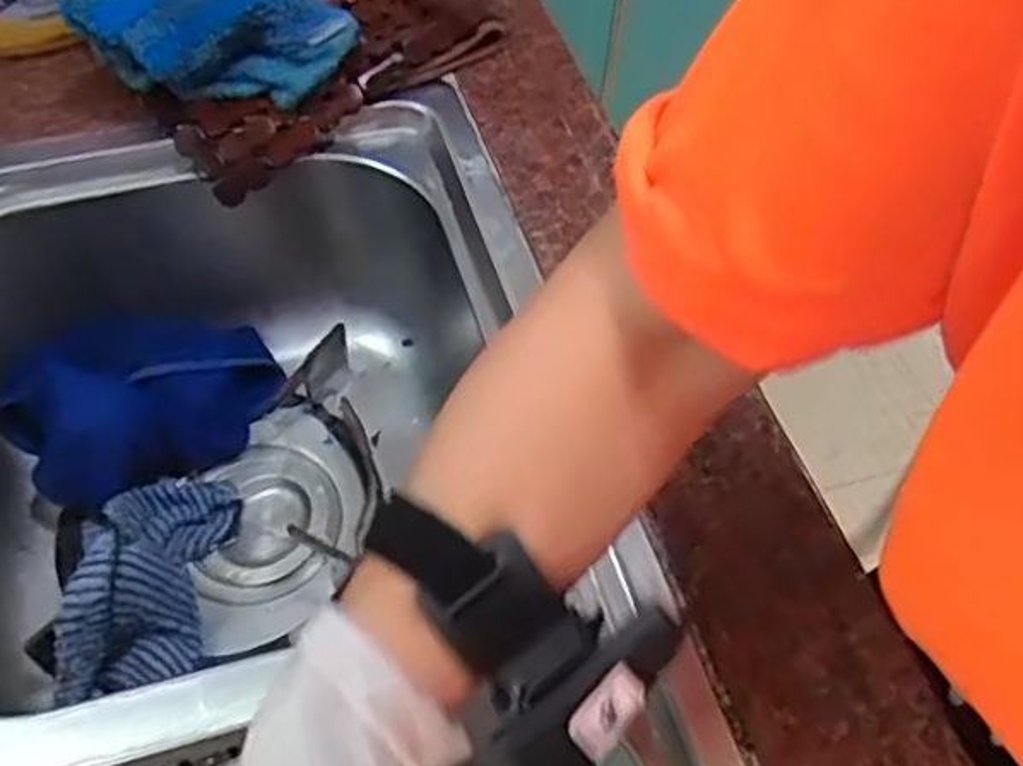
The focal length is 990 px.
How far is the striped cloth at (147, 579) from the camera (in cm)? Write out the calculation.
Edges: (170, 479), (114, 694)
Actual span ≈ 12.8 cm
Span in pixels = √((170 - 114)² + (694 - 479)²) = 222 px
Depth = focal length · actual span / span in pixels = 990 · 12.8 / 222 = 57.1 cm
